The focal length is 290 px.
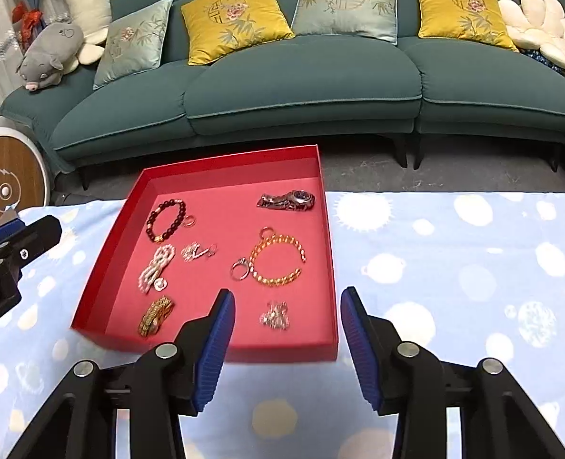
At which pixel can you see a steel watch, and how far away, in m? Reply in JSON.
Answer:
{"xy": [288, 200], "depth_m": 0.331}

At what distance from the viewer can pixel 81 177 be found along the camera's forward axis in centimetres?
118.8

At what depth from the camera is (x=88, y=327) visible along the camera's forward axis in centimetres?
23.3

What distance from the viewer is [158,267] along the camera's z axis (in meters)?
0.299

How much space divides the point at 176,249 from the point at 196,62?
0.949 m

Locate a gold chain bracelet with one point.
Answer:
(277, 279)

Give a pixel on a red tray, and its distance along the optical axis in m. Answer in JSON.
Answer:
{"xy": [234, 199], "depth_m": 0.370}

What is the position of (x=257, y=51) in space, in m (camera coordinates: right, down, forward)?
(-0.091, -0.624, 0.890)

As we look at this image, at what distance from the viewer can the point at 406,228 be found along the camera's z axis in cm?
29.4

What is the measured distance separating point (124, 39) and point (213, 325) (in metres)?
1.443

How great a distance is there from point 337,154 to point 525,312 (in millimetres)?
938

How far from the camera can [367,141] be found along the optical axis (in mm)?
1095

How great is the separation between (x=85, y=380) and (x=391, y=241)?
0.283 m

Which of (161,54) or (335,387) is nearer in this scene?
(335,387)

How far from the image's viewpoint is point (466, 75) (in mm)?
633

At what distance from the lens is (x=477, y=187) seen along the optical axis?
838 mm

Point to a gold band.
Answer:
(155, 314)

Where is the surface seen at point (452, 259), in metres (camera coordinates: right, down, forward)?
(0.170, 0.031, 0.258)

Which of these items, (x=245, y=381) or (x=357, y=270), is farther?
(x=357, y=270)

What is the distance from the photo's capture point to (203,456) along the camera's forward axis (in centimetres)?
17.3

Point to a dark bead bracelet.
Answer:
[150,224]

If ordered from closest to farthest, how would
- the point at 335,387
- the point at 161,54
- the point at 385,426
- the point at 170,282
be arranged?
the point at 385,426 < the point at 335,387 < the point at 170,282 < the point at 161,54
